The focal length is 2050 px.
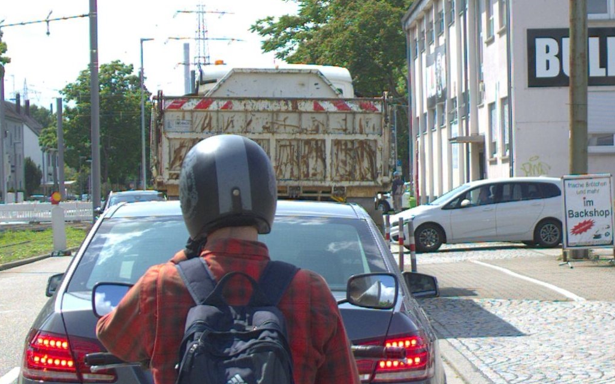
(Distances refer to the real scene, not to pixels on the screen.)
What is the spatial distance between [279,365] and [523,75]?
1874 inches

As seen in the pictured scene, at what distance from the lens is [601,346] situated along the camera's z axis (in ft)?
60.8

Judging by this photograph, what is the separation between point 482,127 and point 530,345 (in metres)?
44.7

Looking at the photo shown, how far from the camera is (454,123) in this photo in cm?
7666

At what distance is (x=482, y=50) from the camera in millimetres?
63292

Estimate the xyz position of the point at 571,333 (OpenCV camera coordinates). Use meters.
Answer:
(2.62, 1.40, 20.33)

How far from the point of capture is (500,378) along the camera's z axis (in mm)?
16163

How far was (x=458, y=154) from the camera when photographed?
72.3 meters

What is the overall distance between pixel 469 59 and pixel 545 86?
18519mm

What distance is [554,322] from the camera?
21.9 meters

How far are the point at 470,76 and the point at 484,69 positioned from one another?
8.17 metres

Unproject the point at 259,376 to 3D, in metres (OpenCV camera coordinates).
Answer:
(-0.11, 0.41, 4.61)

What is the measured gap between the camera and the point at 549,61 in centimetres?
4962

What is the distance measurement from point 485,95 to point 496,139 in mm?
4664

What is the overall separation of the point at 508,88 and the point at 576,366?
129 feet

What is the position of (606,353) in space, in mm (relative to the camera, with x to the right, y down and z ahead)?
(2602, 1398, 17869)

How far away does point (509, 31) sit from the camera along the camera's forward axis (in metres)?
55.8

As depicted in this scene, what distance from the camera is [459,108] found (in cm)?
7243
